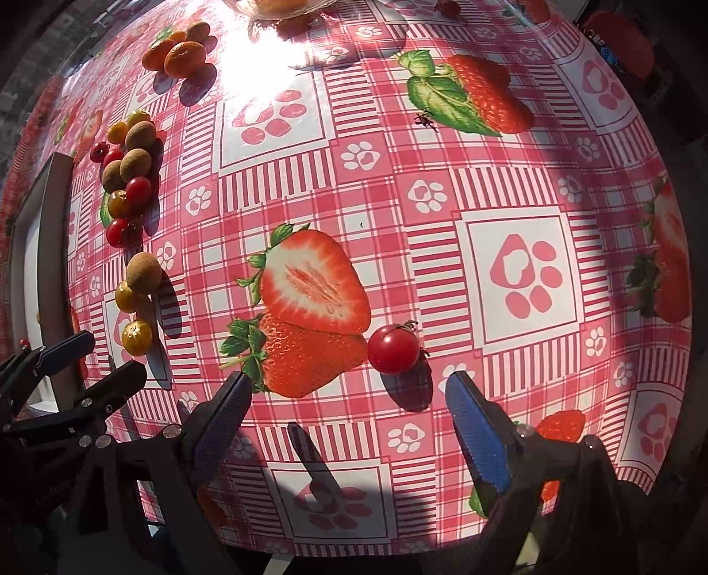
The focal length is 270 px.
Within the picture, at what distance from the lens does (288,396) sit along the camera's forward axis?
0.131 meters

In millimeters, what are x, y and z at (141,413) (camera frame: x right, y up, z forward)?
(-151, -82, 143)

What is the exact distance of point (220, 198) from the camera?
0.133 meters

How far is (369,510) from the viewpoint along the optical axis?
0.126m

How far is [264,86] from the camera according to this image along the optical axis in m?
0.129

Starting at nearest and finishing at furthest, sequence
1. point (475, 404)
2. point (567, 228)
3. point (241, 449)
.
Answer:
point (475, 404), point (567, 228), point (241, 449)

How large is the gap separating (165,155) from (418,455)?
0.248 m

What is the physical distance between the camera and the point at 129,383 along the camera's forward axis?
104 millimetres

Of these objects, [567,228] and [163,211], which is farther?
[163,211]

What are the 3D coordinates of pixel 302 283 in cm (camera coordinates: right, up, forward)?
(-2.2, 0.9, 12.9)

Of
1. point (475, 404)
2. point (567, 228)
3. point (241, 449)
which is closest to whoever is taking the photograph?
point (475, 404)

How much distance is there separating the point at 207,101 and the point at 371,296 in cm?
17.8

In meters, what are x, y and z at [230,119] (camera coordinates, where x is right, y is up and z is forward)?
(-0.074, 0.115, 0.132)

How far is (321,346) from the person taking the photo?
12.9 cm

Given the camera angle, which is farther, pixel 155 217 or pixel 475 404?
pixel 155 217

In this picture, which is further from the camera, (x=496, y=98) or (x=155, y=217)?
(x=155, y=217)

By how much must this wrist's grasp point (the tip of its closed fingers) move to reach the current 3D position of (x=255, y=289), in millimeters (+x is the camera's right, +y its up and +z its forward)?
(-48, 43, 3)

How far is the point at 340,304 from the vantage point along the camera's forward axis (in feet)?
0.419

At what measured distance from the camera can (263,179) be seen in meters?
0.130

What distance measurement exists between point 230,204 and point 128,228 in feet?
0.264

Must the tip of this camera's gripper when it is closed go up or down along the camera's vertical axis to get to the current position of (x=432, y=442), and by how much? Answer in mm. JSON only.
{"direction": "down", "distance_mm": 37}

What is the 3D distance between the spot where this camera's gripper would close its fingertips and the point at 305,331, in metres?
0.031

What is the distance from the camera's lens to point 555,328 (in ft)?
0.377

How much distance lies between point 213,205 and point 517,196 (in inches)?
6.59

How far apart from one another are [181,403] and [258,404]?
0.186ft

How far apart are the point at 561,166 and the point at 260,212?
0.179 m

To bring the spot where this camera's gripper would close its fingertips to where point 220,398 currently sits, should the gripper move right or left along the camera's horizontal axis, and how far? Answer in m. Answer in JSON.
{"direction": "left", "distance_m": 0.046}
